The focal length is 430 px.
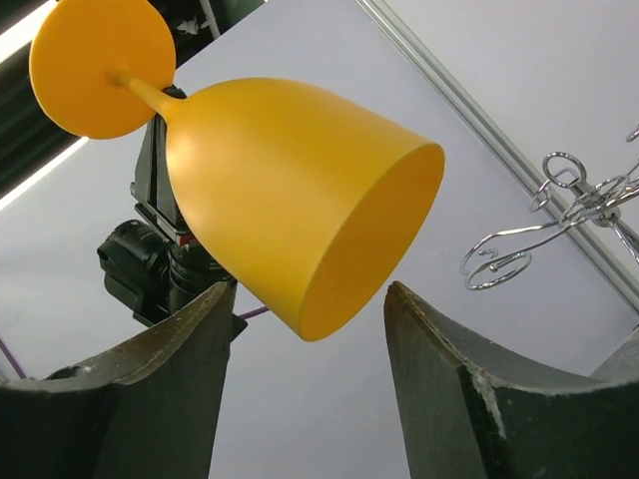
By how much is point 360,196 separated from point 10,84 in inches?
94.22

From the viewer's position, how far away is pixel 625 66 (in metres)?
0.538

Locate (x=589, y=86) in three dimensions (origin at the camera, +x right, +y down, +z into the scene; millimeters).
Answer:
(372, -211, 597)

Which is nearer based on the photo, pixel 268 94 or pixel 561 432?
pixel 561 432

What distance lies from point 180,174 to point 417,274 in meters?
0.709

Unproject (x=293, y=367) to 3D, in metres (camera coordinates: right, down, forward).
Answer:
(-0.049, 0.238, 0.798)

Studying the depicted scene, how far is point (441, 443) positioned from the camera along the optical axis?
0.279 feet

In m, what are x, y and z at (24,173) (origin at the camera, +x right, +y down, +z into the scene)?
(-1.765, -0.397, 2.534)

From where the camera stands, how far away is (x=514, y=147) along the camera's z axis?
0.819m

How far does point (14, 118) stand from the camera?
2109mm

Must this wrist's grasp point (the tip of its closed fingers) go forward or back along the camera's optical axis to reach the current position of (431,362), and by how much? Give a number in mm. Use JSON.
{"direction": "back", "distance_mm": 58}

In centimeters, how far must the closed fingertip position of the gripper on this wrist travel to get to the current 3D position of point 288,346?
68.0

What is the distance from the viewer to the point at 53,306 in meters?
0.807

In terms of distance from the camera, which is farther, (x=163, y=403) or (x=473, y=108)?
(x=473, y=108)

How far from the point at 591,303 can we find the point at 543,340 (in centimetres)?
11.6

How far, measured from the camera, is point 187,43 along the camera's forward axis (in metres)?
2.523

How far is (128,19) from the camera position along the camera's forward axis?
20.8cm

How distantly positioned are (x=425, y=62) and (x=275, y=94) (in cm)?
77.4

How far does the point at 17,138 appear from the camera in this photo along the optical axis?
7.390ft

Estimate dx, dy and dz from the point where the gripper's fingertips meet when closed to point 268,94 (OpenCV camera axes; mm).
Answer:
(-15, -70, 6)

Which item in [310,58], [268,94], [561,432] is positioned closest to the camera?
[561,432]

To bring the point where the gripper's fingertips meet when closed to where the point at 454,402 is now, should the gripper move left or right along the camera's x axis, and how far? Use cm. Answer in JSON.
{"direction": "right", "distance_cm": 2.8}

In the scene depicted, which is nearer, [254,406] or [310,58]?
[254,406]

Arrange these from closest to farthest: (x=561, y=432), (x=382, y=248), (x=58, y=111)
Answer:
(x=561, y=432) → (x=382, y=248) → (x=58, y=111)

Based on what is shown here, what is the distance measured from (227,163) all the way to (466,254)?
2.422 ft

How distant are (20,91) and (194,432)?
246.4 centimetres

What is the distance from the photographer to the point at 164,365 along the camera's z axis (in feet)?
0.262
